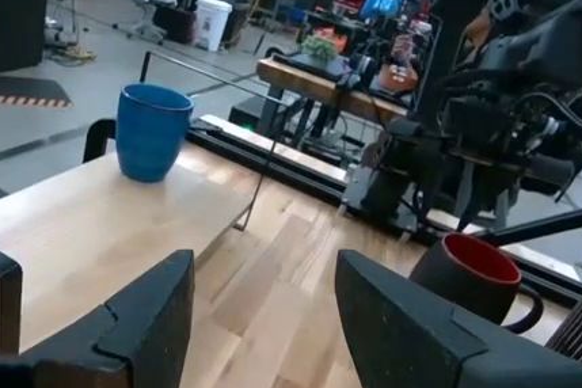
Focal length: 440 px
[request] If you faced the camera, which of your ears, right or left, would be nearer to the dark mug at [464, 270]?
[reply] left
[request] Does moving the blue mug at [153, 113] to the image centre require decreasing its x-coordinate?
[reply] no
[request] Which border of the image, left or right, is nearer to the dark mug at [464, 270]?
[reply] right
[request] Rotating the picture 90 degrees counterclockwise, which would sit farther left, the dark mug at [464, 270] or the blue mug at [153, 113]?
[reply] the blue mug
